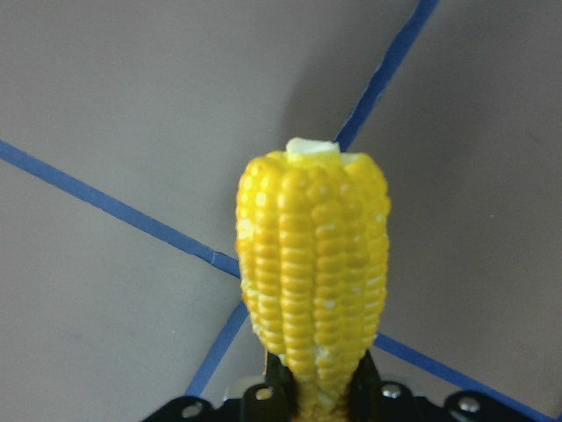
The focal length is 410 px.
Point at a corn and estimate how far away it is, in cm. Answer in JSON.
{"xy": [313, 204], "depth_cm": 10.6}
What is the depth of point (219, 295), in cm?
25.7
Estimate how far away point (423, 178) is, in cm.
23.9
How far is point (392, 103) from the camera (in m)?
0.23
